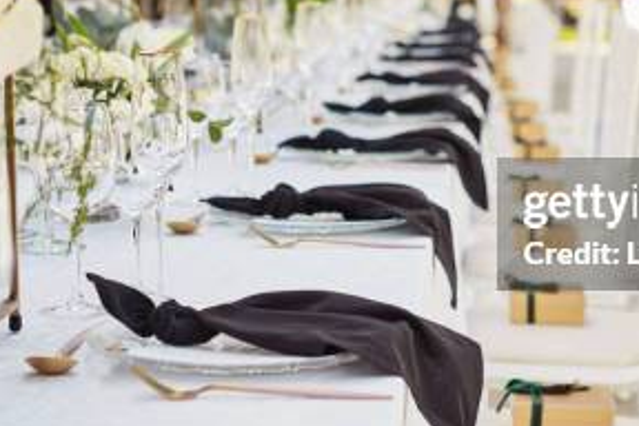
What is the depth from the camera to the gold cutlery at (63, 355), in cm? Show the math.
Opposite edges: (26, 363), (91, 331)
Physical size across the view ≈ 7.4 cm
Size in pixels = sqrt((91 - 26)^2 + (363 - 331)^2) = 72 px
Focal length ≈ 1680 px
Depth = focal length * physical size / size in pixels = 1680 * 7.4 / 72 = 172.7 cm
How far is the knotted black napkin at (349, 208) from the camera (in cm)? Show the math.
Opposite edges: (207, 198), (457, 301)
Physical size across the view ≈ 40.6 cm
Size in pixels = sqrt((457 - 207)^2 + (301 - 198)^2) = 270 px
Depth = focal length * physical size / size in pixels = 1680 * 40.6 / 270 = 252.6 cm
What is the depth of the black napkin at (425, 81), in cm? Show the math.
Opposite edges: (358, 76), (489, 105)
Physical size across the view ≈ 36.8 cm
Size in pixels = sqrt((489 - 358)^2 + (105 - 76)^2) = 134 px
Depth = focal length * physical size / size in pixels = 1680 * 36.8 / 134 = 461.4 cm
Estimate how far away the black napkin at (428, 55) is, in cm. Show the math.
Opposite edges: (381, 54), (489, 60)
Physical size across the view ≈ 35.2 cm
Size in pixels = sqrt((489 - 381)^2 + (60 - 54)^2) = 108 px
Depth = focal length * physical size / size in pixels = 1680 * 35.2 / 108 = 547.6 cm
